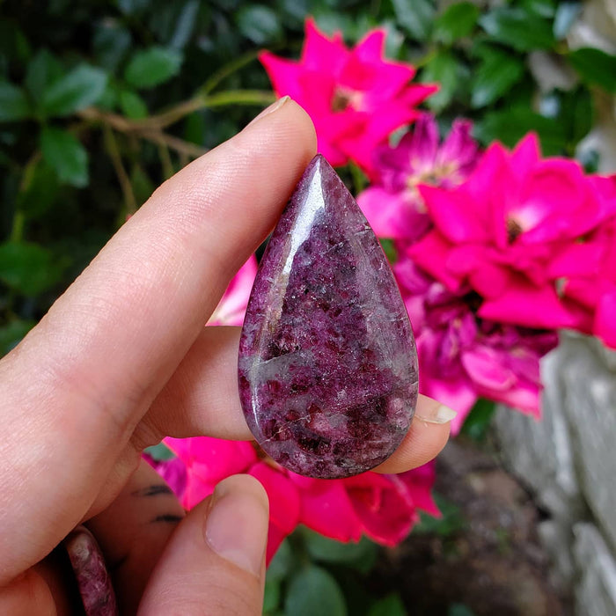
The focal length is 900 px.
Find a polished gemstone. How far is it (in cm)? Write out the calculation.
Pixel: (326, 340)
Endpoints: (318, 155), (333, 477)
Apparent size = sqrt((333 - 318)**2 + (477 - 155)**2) = 322 px
Physical size ~ 4.6 cm
Distance = focal length * physical size / apparent size = 900 * 4.6 / 322 = 12.9 cm
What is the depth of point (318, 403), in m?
0.129
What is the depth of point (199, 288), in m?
0.128
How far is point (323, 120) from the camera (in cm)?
16.1
